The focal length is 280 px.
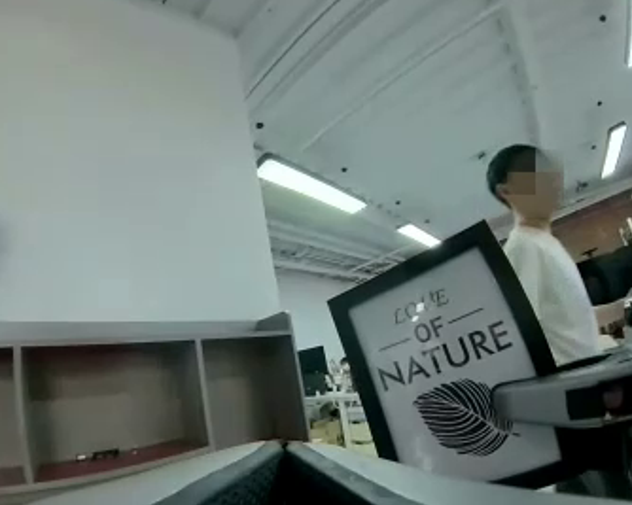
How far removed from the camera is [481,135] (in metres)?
3.159

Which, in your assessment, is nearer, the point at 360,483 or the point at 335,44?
the point at 360,483

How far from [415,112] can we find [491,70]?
2.631 feet

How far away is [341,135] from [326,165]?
453 mm

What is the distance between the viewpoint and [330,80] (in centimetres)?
219.5

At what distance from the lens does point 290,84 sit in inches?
84.34

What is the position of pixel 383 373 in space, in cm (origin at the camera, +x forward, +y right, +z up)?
(21.7, 5.7, -9.7)

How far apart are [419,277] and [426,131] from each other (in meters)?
3.255

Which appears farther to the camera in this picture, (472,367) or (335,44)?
(335,44)

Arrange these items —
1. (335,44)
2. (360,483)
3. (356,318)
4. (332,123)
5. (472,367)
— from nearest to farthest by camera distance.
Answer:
1. (360,483)
2. (472,367)
3. (356,318)
4. (335,44)
5. (332,123)

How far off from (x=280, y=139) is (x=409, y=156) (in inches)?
62.15

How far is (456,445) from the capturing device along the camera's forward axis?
17.6cm

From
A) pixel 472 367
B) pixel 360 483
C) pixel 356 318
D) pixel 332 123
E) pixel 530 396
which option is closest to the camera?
pixel 360 483

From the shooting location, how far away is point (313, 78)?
214.5cm

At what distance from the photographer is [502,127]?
9.972 ft

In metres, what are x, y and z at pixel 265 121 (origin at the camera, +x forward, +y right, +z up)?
(2.432, -0.415, 1.153)

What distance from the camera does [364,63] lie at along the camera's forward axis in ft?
6.896

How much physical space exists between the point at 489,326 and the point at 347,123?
2.814m

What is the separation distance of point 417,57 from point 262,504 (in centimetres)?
275.1

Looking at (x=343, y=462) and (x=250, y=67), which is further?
(x=250, y=67)

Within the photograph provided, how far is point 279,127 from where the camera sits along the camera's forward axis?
2.540 metres

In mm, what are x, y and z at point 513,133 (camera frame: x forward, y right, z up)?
(3128, 2380, 1502)

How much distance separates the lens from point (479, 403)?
179 mm
